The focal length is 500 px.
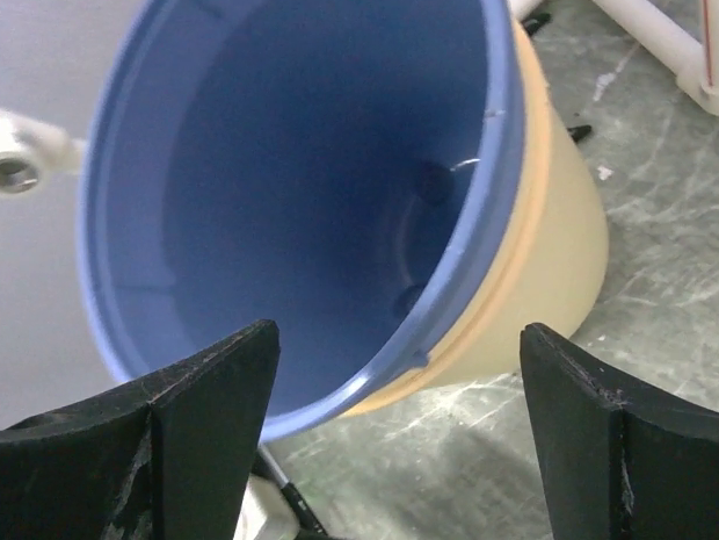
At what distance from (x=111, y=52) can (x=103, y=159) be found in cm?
21.8

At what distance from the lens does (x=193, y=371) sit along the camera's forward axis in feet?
0.341

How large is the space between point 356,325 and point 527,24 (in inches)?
12.55

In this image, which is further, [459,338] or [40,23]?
[40,23]

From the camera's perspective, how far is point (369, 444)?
49.7cm

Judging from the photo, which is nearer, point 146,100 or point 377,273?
point 146,100

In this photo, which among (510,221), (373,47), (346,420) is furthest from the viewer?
(346,420)

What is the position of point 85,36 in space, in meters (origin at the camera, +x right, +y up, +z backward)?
(-0.223, 0.191, -0.437)

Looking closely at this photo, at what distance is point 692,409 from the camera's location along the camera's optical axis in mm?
75

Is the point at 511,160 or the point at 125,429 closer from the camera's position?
the point at 125,429

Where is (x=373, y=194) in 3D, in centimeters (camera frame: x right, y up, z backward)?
(1.3, 6.3, -42.3)

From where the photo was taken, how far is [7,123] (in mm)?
341

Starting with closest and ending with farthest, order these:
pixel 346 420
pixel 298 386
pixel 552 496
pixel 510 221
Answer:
pixel 552 496
pixel 510 221
pixel 298 386
pixel 346 420

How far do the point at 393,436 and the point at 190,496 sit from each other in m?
0.407

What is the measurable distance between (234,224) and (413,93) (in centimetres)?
15.8

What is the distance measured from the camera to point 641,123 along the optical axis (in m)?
0.383

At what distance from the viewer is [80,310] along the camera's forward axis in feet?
1.933

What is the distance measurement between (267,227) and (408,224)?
0.142m

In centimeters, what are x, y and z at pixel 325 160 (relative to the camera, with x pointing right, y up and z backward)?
(-2.5, 8.1, -38.2)

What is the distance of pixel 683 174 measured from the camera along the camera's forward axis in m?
0.359

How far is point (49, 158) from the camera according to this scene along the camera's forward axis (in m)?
0.354

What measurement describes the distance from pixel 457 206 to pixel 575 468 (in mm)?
356

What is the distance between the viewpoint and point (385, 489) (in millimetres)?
479
